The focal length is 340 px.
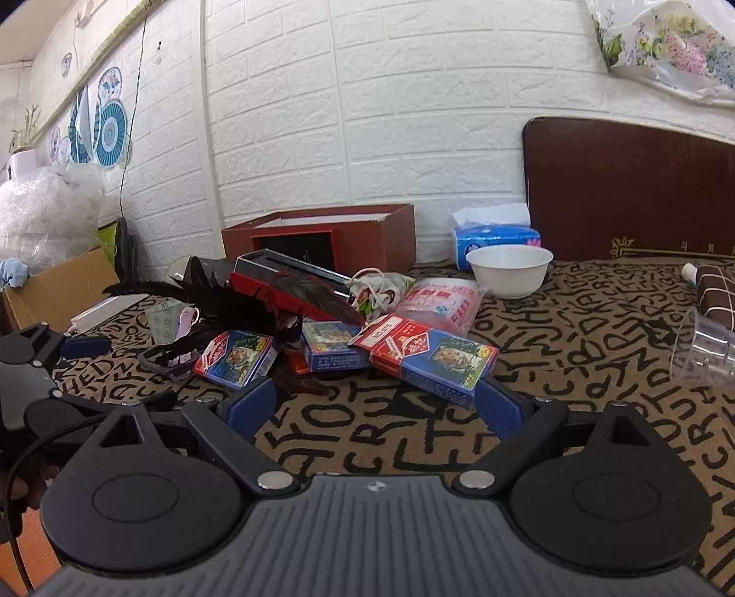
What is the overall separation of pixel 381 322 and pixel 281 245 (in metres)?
0.231

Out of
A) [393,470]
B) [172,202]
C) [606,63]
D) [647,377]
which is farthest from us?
[172,202]

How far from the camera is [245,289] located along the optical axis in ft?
1.156

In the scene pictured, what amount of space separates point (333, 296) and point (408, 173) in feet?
1.356

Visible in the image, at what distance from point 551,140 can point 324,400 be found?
515 mm

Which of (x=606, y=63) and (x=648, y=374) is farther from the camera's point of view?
(x=606, y=63)

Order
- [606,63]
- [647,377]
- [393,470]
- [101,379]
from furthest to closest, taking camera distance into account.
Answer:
[606,63]
[101,379]
[647,377]
[393,470]

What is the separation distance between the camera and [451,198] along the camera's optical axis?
575 millimetres

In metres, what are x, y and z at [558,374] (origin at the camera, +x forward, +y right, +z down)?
(0.258, 0.154, 0.065)

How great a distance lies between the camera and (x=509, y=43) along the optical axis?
0.435 metres

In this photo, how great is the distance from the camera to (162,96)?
2.115 feet

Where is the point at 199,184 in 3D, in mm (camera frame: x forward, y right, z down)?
(709, -424, -270)

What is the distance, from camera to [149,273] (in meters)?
0.875

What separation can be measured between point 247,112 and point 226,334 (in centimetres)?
52.5

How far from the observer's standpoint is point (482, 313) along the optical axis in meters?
0.375

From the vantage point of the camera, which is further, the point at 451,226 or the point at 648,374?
the point at 451,226

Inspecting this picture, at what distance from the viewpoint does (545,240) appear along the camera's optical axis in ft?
1.746

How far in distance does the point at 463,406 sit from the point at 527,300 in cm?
20.5

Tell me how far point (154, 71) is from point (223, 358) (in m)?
0.863

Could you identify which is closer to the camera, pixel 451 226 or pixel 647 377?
pixel 647 377

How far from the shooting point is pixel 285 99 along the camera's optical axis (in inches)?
22.96

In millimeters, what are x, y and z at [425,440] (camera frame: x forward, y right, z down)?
(213, 32, 94)

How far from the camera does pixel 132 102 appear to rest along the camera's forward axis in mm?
675
